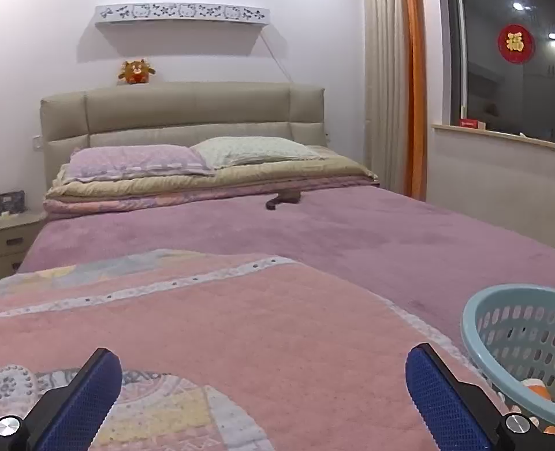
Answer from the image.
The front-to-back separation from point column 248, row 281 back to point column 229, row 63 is 192.8cm.
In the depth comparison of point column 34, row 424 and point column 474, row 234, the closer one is point column 34, row 424.
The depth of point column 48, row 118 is 171.2cm.
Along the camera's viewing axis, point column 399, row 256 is 95.3cm out.
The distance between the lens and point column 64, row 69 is 181.5cm.
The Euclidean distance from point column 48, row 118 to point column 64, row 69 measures 38.2cm.
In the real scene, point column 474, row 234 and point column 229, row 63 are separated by 192.1cm, point to point.
